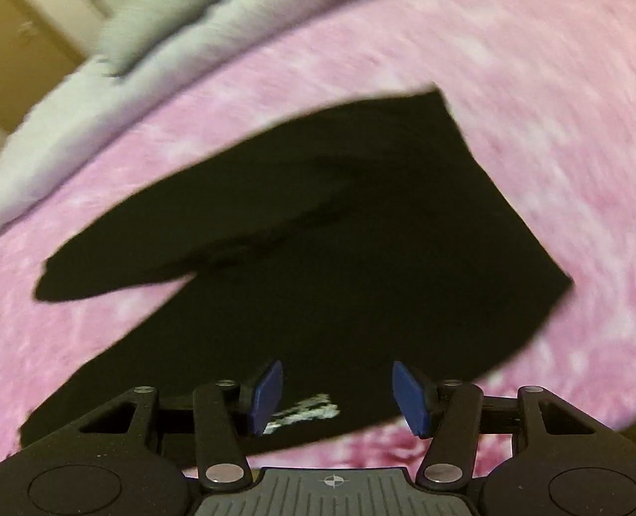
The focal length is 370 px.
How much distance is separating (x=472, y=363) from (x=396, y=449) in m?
0.10

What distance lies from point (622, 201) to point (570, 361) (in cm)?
18.4

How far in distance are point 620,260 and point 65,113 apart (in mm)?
1106

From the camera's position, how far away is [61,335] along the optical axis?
20.43 inches

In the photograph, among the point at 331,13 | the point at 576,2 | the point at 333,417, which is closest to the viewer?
the point at 333,417

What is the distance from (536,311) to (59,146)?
1036 millimetres

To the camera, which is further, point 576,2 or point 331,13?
point 331,13

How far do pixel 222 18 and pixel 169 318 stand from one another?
62.7 centimetres

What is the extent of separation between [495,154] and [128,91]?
0.78 m

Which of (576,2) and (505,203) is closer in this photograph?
(505,203)

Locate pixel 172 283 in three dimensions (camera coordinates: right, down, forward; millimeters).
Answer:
(-188, 31, 451)

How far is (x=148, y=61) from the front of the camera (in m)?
0.68

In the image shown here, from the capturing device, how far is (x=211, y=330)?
1.274ft

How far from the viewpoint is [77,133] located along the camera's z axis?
74.2 cm

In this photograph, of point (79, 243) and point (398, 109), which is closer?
point (398, 109)

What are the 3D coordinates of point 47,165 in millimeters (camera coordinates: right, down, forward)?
(-723, -253, 767)

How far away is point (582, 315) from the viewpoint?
0.26m

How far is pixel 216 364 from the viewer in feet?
1.20

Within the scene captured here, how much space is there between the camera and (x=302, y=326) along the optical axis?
1.161 ft

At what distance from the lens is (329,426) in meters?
0.31

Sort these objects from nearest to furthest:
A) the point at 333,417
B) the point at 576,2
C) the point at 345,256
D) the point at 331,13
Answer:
the point at 333,417
the point at 345,256
the point at 576,2
the point at 331,13

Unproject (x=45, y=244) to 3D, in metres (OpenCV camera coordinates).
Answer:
(-0.626, -0.039, 0.677)

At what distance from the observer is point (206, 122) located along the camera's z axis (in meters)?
0.61
